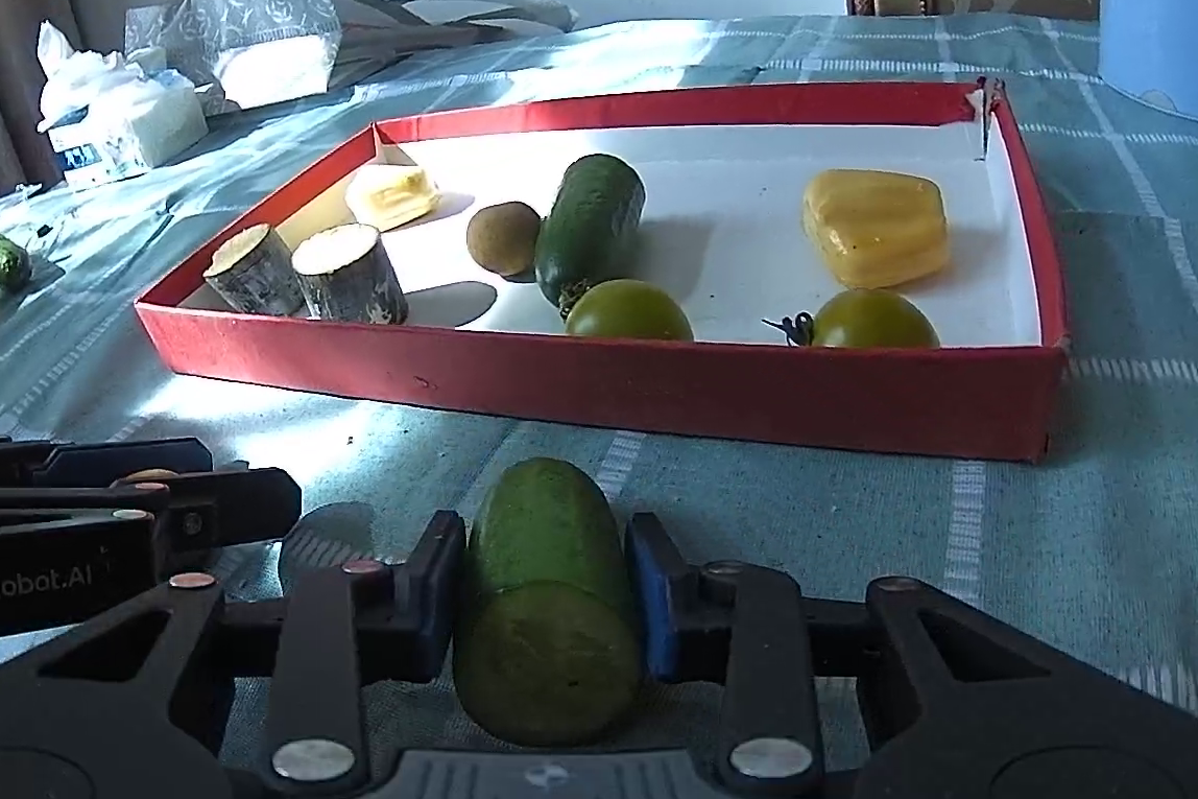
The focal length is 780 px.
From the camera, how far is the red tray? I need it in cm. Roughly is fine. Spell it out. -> sixteen centimetres
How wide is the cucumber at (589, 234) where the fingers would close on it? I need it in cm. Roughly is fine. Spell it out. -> three centimetres
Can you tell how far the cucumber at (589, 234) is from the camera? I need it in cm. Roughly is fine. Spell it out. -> twenty-five centimetres
